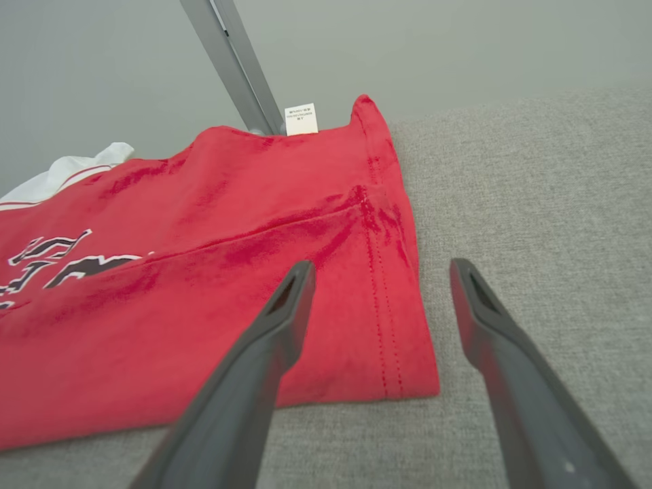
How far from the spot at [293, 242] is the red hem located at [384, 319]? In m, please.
0.059 m
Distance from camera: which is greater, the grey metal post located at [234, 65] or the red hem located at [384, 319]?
the grey metal post
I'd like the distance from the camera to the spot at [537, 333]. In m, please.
0.113 m
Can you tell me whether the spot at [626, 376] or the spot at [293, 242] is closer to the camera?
the spot at [626, 376]
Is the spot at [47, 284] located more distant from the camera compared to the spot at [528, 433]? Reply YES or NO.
YES
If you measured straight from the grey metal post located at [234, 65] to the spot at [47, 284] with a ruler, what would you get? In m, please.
0.479 m
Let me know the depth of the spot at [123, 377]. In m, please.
0.144 m
